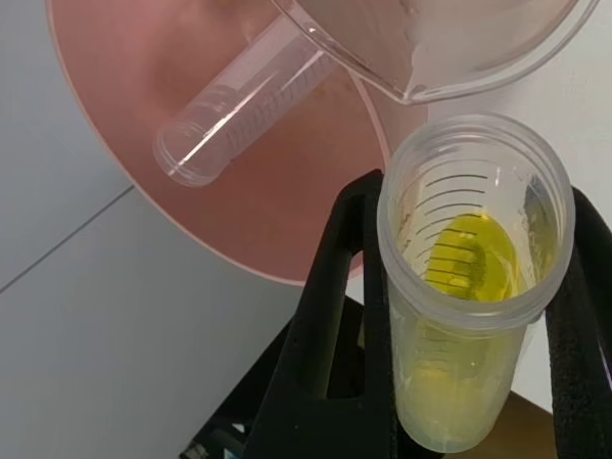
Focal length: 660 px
Can you measure the pink bowl at (170,59) to point (48,260)? Tell me briefly.
Answer: Just about 18.8 cm.
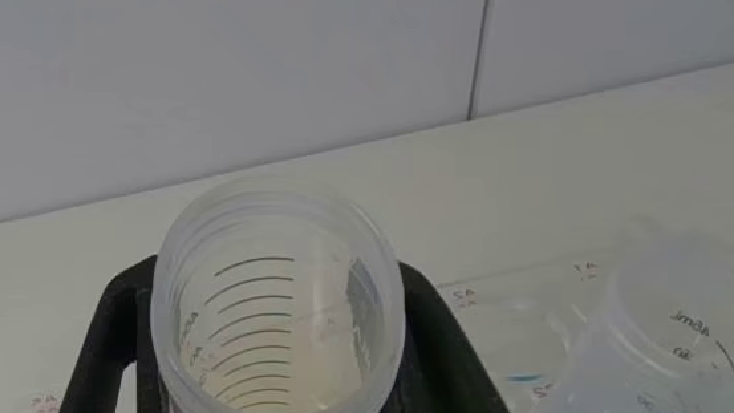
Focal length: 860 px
Can you measure point (19,395) to point (530,295)? Tell me briefly.
Answer: Just about 20.9 cm.
